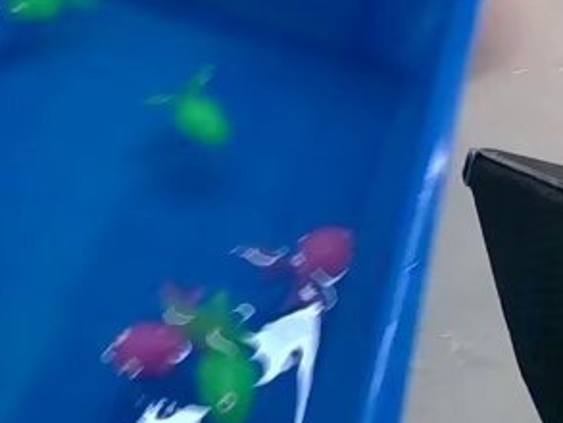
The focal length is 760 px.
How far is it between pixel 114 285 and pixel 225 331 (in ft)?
0.130

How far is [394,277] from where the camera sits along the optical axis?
0.212 m

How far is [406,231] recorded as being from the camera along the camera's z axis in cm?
22.1

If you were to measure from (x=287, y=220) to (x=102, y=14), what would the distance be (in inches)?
5.27

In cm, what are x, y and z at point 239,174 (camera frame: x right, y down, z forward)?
(-1.7, -1.5, 29.4)

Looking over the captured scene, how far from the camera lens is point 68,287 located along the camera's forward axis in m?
0.245

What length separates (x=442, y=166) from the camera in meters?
0.237

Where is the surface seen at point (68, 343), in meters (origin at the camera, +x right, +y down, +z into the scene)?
(-0.066, 0.040, 0.232)

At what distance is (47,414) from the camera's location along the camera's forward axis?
8.58 inches

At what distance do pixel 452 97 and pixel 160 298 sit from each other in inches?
4.67

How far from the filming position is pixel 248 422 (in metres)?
0.232

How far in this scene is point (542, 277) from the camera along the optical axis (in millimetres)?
86

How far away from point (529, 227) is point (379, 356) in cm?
11.4

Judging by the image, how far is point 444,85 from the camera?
26.1 centimetres

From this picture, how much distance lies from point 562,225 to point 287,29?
0.275 meters

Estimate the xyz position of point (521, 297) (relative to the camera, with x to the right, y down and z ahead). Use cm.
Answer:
(2.7, 0.9, 9.0)

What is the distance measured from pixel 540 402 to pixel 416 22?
0.260m

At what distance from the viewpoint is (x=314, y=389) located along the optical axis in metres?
0.239
